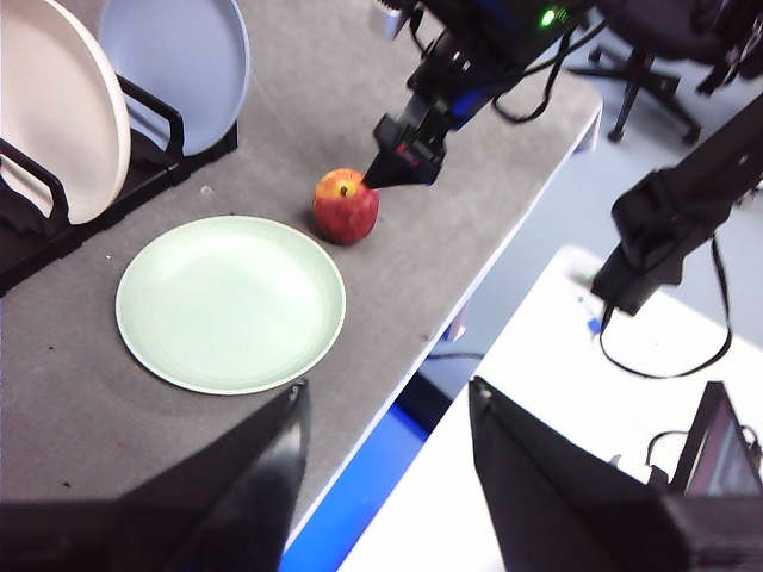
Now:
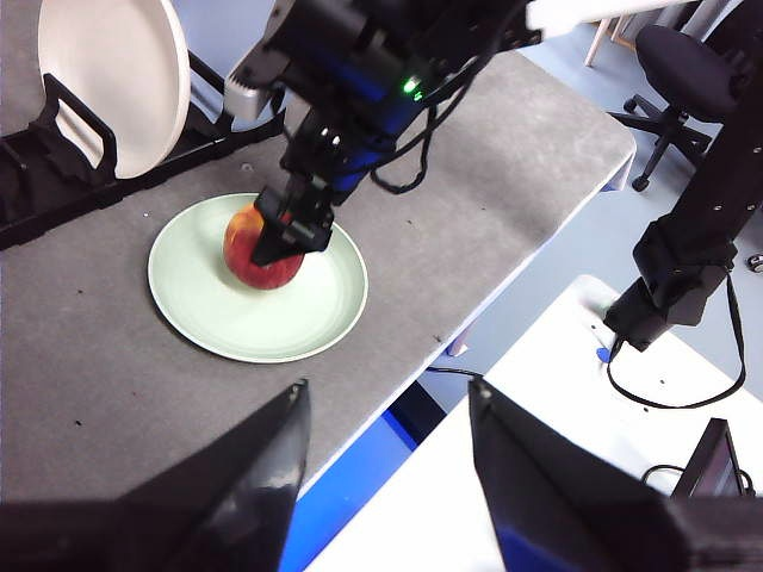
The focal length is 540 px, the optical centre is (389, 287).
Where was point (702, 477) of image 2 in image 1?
[706, 442]
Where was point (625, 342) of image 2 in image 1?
[615, 309]
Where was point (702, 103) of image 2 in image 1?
[666, 41]
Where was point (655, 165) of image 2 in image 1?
[627, 113]
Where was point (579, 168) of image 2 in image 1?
[547, 136]
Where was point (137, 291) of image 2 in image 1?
[110, 338]
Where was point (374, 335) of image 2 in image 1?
[360, 344]
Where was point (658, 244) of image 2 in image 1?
[633, 209]
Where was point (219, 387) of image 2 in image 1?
[208, 424]
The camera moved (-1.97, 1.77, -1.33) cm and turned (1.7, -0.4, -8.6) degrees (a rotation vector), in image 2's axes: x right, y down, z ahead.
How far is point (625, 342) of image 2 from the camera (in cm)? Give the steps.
In image 1: (615, 309)
Lens distortion: small
Without the rotation = (615, 309) rotated by (-1.7, 0.4, 8.6) degrees = (613, 359)
Disparity in y = 359 − 342 = 17 px
Pixels from centre = 359 − 287 = 72 px
Depth = (focal length × move down − pixels from centre × move ahead) / disparity = (540 × 1.77 − 72 × (-1.33)) / 17 = (955.8 − (-95.76)) / 17 = 1051.56 / 17 = 61.9 cm
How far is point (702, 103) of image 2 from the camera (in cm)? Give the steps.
In image 1: (666, 41)
Lens distortion: small
Without the rotation = (666, 41) rotated by (-1.7, 0.4, 8.6) degrees = (700, 103)
Disparity in x = 700 − 702 = -2 px, too small to triangulate
Depth ≈ 205.1 cm
